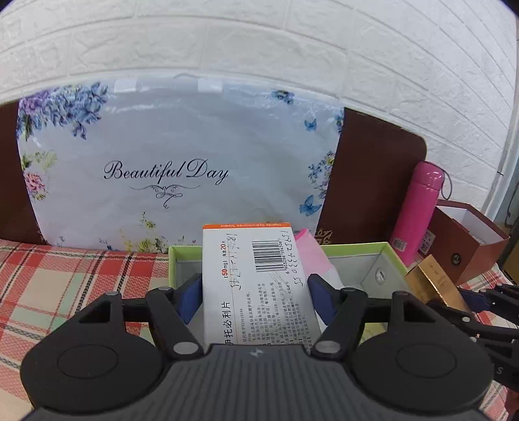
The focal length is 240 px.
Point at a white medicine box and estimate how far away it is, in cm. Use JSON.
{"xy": [256, 278], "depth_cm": 13.7}
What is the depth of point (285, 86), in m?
0.290
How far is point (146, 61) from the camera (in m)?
0.235
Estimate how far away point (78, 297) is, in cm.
24.4
